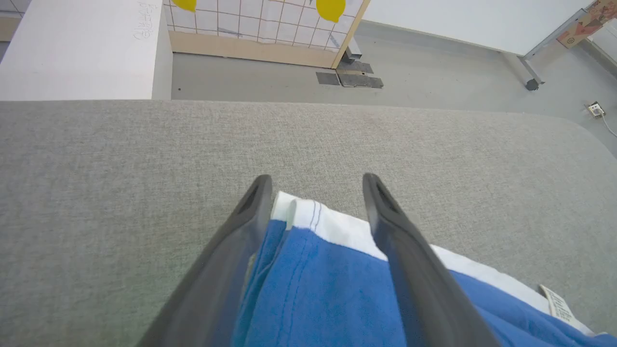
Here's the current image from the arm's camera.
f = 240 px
As seen in the photo, which lies farther from the camera: pixel (468, 21) or the white-edged hem at (332, 223)? Use a full sentence.
=> Of pixel (468, 21) and the white-edged hem at (332, 223), the more remote from the camera is pixel (468, 21).
Is the distance from the camera to pixel (182, 232) smaller than the distance from the camera to pixel (230, 26)? True or false?
=> True
Give me the range from the camera to pixel (398, 146). Report lengths in inches. Use a full sentence.
=> Relative to the camera, pixel (398, 146) sits at a depth of 7.9 inches.
How do pixel (334, 293) and pixel (277, 168) compare, which is closer to the camera? Use a full sentence.
=> Between pixel (334, 293) and pixel (277, 168), the one that comes first in depth is pixel (334, 293).
Quick one: depth of pixel (179, 122) (inches)? Tell me briefly.
=> The distance from the camera to pixel (179, 122) is 5.9 inches.
